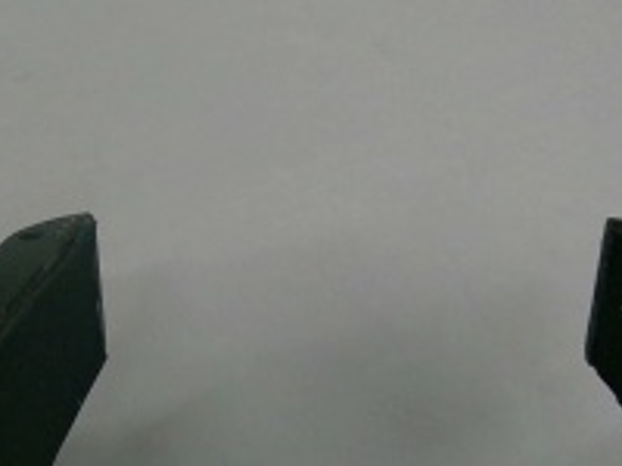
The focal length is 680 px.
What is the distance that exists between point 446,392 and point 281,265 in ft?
0.134

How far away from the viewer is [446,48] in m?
0.191

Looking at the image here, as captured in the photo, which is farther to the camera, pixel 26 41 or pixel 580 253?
pixel 26 41

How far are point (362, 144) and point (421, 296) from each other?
0.044m

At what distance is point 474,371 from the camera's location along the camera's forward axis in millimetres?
131

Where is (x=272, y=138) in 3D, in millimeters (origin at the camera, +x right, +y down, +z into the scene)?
(-10, -23, 162)

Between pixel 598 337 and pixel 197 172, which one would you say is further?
pixel 197 172

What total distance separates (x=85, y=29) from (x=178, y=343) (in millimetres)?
99

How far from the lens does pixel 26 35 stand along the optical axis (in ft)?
0.575

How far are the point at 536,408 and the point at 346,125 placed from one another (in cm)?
7.8

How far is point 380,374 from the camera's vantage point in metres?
0.128

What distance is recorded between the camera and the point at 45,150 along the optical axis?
0.499 ft

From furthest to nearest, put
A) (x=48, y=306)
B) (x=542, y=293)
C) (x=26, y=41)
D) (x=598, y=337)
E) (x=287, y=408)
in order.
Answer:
(x=26, y=41)
(x=542, y=293)
(x=287, y=408)
(x=598, y=337)
(x=48, y=306)

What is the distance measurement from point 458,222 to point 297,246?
3.8 cm

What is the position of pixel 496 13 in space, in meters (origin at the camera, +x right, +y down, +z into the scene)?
(0.055, -0.066, 0.203)

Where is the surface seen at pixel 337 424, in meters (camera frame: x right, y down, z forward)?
(0.005, 0.034, 0.122)

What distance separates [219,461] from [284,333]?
0.027 metres

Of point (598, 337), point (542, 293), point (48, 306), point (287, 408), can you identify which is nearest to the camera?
point (48, 306)

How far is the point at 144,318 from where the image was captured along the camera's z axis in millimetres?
130

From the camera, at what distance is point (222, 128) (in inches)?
6.38

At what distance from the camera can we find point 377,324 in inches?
5.30

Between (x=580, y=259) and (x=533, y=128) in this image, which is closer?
(x=580, y=259)

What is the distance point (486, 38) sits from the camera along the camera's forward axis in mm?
196
